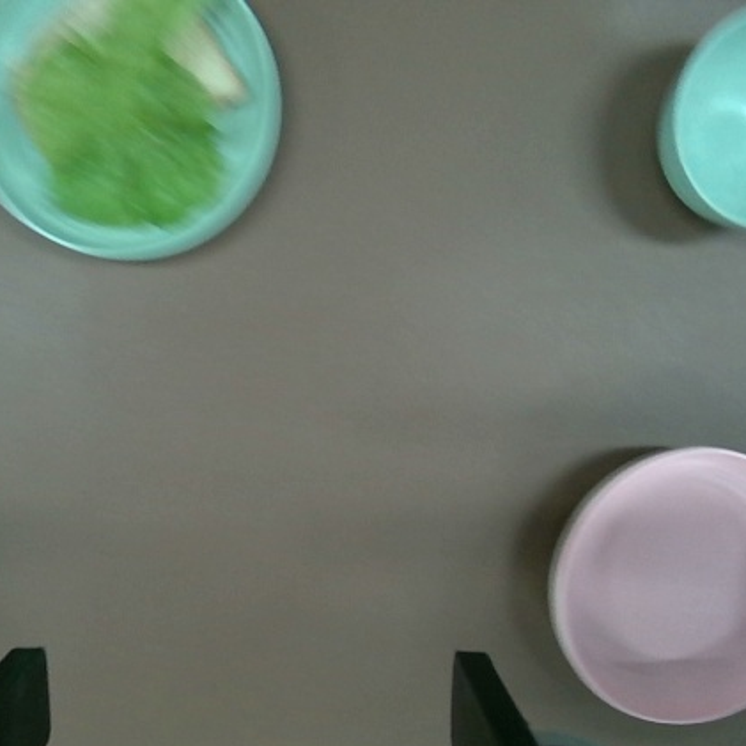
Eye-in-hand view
Operator: In the end effector's frame, what is the left/right and up/down move toward the green plate at pixel 116,123?
Robot: 10.1 cm to the left and 23.2 cm up.
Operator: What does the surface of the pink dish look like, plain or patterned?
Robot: Plain, with no pattern
Operator: How much approach distance remains between the fingertips and the green plate at pixel 116,123?
Robot: About 28.4 cm.
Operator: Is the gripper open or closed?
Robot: Open
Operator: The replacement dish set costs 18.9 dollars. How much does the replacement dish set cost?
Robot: 18.9 dollars
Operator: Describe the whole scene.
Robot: A camera looks down on a plain grey-brown surface with a few dishes near the edges. A teal plate holding something leafy and green with a whitish piece is at the top left, a teal bowl is at the top right, and a round pink dish is at the lower right. Two dark gripper fingers show at the bottom edge.
